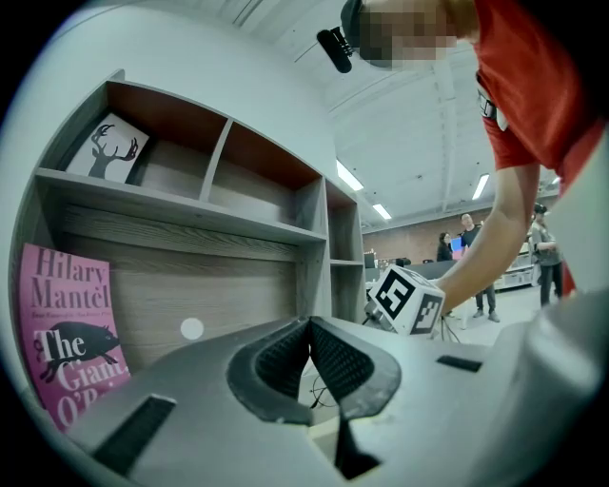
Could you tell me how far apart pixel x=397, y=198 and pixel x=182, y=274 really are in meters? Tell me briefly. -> The distance of pixel x=397, y=198 from pixel x=182, y=274 is about 4.221 meters.
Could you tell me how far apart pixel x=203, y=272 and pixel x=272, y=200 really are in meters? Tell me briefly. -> The distance of pixel x=203, y=272 from pixel x=272, y=200 is about 0.294 meters.
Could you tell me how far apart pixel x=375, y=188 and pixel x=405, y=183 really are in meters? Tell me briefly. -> The distance of pixel x=375, y=188 from pixel x=405, y=183 is about 0.714 meters.
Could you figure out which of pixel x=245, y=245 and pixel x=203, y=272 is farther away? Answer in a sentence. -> Seen from the camera, of pixel x=245, y=245 and pixel x=203, y=272 the further one is pixel x=245, y=245.
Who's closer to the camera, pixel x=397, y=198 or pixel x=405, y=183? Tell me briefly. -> Depth-wise, of pixel x=397, y=198 and pixel x=405, y=183, the nearer is pixel x=405, y=183.
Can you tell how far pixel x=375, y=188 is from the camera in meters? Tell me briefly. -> Judging by eye, pixel x=375, y=188 is 3.028 meters from the camera.
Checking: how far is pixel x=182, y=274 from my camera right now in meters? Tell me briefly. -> In camera coordinates, pixel x=182, y=274 has a depth of 0.243 meters.
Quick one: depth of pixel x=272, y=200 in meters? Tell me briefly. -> The photo places pixel x=272, y=200 at a depth of 0.449 meters.
